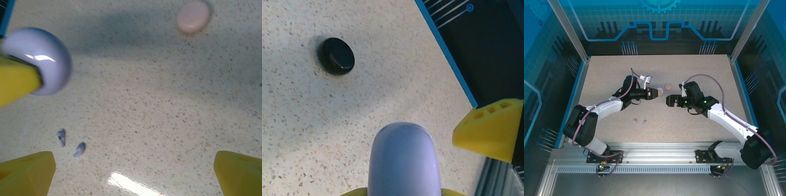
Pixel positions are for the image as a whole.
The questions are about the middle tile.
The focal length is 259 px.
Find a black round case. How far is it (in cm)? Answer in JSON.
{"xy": [336, 55], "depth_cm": 31.3}
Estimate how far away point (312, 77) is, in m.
0.30
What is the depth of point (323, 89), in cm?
30.5
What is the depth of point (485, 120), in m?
0.21
